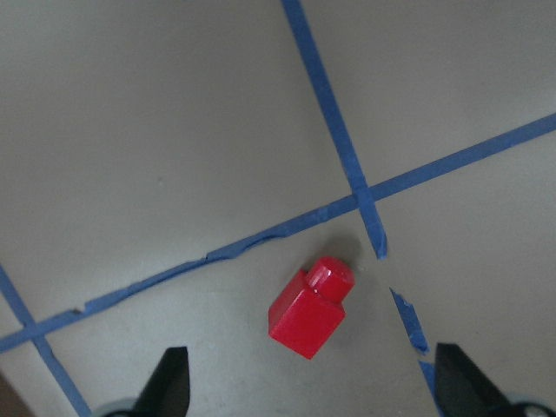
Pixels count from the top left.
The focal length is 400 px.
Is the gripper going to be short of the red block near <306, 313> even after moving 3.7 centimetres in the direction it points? Yes.
